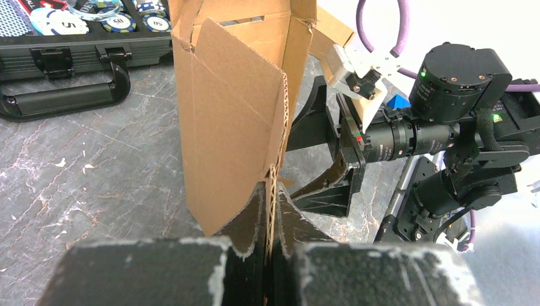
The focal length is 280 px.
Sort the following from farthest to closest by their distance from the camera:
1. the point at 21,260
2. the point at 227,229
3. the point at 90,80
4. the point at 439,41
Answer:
the point at 439,41
the point at 90,80
the point at 21,260
the point at 227,229

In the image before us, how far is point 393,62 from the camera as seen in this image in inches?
8.90

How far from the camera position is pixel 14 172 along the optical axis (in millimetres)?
270

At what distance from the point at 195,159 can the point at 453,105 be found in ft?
0.769

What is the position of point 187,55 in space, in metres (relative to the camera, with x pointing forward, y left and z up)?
(0.185, 0.059, 0.067)

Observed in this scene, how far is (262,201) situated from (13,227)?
10.78 inches

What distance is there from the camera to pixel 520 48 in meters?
0.520

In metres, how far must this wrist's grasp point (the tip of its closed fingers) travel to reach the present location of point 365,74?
0.137

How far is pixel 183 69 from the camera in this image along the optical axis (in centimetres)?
19.4

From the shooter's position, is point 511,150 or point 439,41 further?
point 439,41

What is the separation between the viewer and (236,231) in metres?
0.083

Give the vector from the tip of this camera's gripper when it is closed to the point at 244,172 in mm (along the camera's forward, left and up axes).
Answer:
(42, 18, 6)

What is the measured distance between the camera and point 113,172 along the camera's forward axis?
30.6 cm

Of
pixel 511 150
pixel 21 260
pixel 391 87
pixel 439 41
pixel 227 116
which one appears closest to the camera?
pixel 227 116

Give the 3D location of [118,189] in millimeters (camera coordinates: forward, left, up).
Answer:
(299, 171, -39)

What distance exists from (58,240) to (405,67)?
702mm

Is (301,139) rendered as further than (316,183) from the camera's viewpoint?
Yes

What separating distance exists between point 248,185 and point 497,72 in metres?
0.227

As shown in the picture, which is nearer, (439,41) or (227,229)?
(227,229)

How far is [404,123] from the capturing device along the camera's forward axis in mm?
286

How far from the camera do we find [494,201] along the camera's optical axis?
1.181 ft

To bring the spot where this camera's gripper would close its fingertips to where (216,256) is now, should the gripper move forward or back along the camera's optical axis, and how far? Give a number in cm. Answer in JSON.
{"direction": "back", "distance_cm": 11.7}

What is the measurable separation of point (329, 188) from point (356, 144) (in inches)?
2.09

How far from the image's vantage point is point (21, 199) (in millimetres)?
261

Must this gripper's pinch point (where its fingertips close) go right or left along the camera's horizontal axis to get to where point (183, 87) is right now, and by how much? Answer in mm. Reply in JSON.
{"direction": "left", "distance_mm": 65}

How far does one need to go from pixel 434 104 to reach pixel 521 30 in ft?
1.434

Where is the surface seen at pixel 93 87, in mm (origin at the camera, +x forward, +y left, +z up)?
(322, 214, 79)
